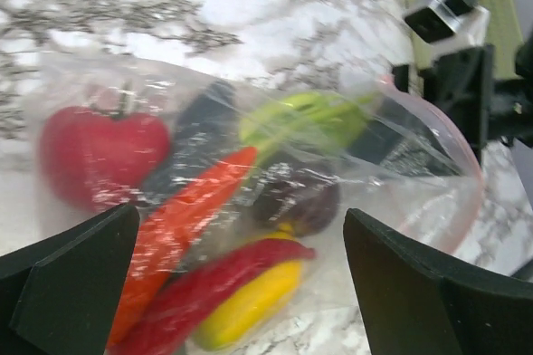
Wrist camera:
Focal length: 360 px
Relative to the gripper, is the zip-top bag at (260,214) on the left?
No
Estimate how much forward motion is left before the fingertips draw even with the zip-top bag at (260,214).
The forward distance from the fingertips along the approach axis to the zip-top bag at (260,214) is 5.3 centimeters.
